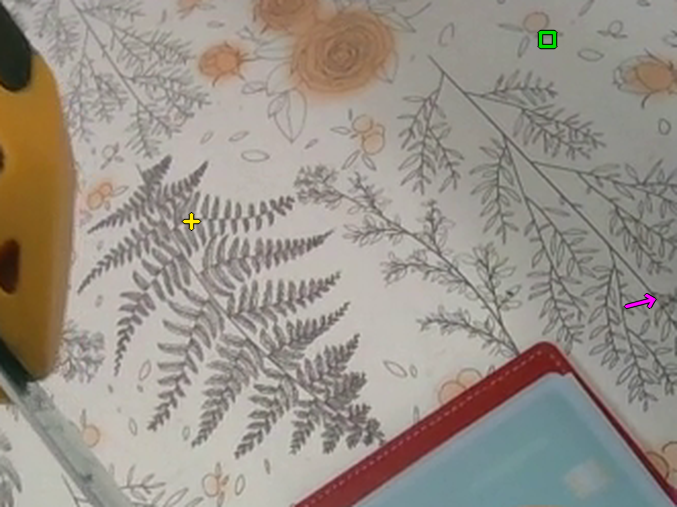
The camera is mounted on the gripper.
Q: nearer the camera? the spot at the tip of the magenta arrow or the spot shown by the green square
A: spot at the tip of the magenta arrow
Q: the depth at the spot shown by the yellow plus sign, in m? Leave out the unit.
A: 0.333
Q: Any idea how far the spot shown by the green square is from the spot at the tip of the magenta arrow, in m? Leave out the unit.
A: 0.110
